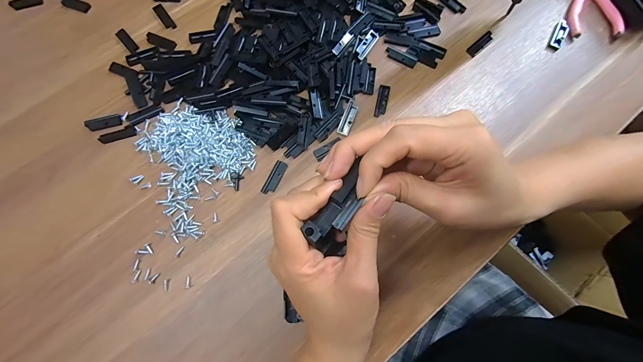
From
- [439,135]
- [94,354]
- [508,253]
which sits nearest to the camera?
[439,135]

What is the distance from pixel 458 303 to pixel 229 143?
0.370 m

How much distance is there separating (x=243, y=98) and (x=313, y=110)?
73 millimetres

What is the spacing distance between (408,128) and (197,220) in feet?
0.705

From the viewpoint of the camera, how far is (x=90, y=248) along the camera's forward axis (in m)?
0.261

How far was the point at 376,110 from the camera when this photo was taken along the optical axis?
0.967ft

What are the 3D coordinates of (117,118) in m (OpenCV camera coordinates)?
(-0.213, -0.065, 0.292)

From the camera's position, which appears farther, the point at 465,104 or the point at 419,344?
the point at 419,344

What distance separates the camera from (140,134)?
28.8cm

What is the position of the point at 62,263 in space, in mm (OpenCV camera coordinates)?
(-237, 75, 256)

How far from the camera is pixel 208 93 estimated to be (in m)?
0.293

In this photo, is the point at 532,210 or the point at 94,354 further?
the point at 94,354

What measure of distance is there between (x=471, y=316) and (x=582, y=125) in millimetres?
257

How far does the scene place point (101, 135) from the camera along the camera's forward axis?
0.939 feet

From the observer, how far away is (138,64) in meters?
0.307

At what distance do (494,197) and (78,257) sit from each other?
1.125 ft

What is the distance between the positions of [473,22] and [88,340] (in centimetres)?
49.8

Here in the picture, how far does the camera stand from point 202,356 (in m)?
0.241

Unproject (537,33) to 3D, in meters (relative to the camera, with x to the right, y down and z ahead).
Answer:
(0.245, -0.166, 0.316)

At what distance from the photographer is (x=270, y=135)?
285 mm

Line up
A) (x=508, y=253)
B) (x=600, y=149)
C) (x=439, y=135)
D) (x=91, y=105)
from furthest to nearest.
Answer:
1. (x=508, y=253)
2. (x=91, y=105)
3. (x=600, y=149)
4. (x=439, y=135)

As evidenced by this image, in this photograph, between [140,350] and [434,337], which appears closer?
[140,350]

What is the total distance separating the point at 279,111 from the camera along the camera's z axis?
0.289 m
